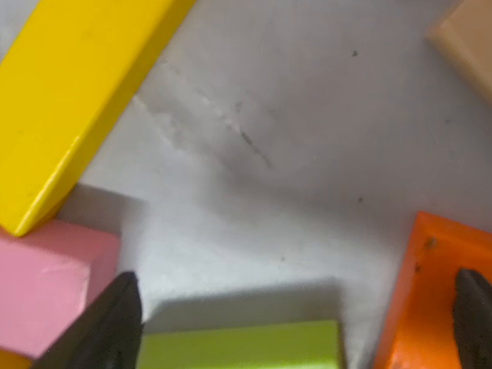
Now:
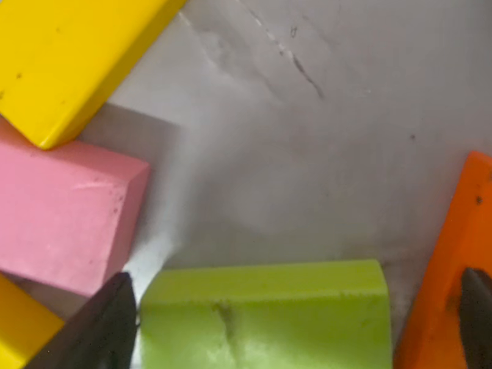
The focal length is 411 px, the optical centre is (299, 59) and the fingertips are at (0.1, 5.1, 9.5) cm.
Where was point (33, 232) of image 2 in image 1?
[15, 311]
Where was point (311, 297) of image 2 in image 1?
[264, 364]
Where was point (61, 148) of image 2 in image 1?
[33, 233]
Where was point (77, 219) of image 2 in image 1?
[50, 298]
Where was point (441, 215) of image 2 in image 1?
[392, 277]
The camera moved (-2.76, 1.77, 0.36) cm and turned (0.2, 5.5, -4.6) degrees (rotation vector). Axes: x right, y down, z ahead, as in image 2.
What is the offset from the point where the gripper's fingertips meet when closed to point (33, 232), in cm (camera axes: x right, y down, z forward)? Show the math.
Same point in image 1: (15, 311)
Lens distortion: small
With the camera's turn undone = (15, 311) rotated by (-0.2, -5.5, 4.6) degrees = (-70, 306)
Disparity in x = -70 - 33 = -103 px
Pixels from centre = -70 - 299 = -369 px
Depth = (focal length * move right - pixels from centre * move ahead) / disparity = (411 * (-2.76) - (-369) * 0.36) / (-103) = (-1134.36 - (-132.84)) / (-103) = -1001.52 / (-103) = 9.7 cm
Right of the camera ~ -6.3 cm
Down from the camera ~ 3.8 cm
Offset = (right, down, depth) - fingertips = (-6.3, 3.8, 9.7) - (0.1, 5.1, 9.5) = (-6.4, -1.3, 0.2) cm
Between the fingers? no
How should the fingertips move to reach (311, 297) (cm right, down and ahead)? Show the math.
Same point in image 1: (264, 364)
Lens distortion: small
With the camera's turn undone = (264, 364) rotated by (-0.2, -5.5, 4.6) degrees = (199, 366)
Disparity in x = 199 - 311 = -112 px
Pixels from centre = 199 - 299 = -100 px
Depth = (focal length * move right - pixels from centre * move ahead) / disparity = (411 * (-2.76) - (-100) * 0.36) / (-112) = (-1134.36 - (-36)) / (-112) = -1098.36 / (-112) = 9.8 cm
Right of the camera ~ 0.3 cm
Down from the camera ~ 5.3 cm
Offset = (right, down, depth) - fingertips = (0.3, 5.3, 9.8) - (0.1, 5.1, 9.5) = (0.2, 0.2, 0.3) cm
Between the fingers? yes
